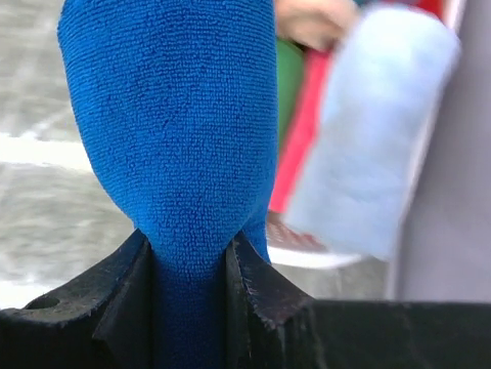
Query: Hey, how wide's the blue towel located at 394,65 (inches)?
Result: 2.8 inches.
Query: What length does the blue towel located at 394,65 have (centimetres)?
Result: 17.4 centimetres.
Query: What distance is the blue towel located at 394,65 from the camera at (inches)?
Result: 10.7 inches.
